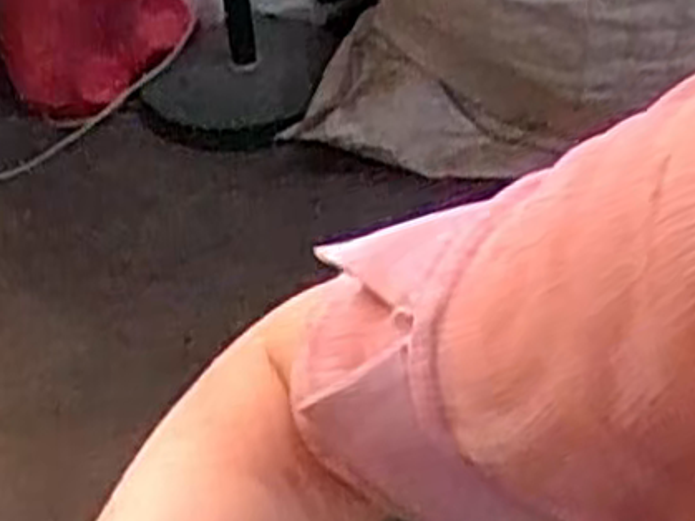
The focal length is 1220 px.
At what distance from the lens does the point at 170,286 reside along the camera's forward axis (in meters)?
1.44

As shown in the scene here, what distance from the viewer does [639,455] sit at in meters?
0.29

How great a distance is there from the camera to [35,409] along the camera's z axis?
1.36 metres

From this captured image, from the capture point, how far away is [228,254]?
1.46 metres

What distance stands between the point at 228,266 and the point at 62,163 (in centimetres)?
30.9

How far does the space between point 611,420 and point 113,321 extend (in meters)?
1.18

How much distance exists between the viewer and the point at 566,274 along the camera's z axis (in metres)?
0.29

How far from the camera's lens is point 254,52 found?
175.1cm

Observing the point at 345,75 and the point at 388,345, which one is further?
the point at 345,75

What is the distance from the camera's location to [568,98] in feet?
4.42

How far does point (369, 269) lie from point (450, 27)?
110.2cm

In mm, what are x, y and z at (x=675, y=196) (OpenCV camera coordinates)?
(69, -13, 256)

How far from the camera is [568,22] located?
1.29 metres

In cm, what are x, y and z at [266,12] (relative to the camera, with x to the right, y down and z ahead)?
(-11.5, -35.0, 170.3)

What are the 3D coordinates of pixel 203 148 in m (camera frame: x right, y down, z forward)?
(-0.189, -0.147, 1.589)

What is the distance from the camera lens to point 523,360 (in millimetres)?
304

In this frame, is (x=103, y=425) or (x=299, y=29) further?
(x=299, y=29)

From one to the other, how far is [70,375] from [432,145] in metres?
0.51

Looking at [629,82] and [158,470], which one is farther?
[629,82]

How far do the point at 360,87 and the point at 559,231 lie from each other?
123.7 centimetres

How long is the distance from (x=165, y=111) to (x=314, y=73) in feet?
0.80

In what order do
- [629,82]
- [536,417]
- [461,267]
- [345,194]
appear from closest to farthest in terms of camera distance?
[536,417] → [461,267] → [629,82] → [345,194]

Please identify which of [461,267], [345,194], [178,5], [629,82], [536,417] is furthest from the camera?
[178,5]
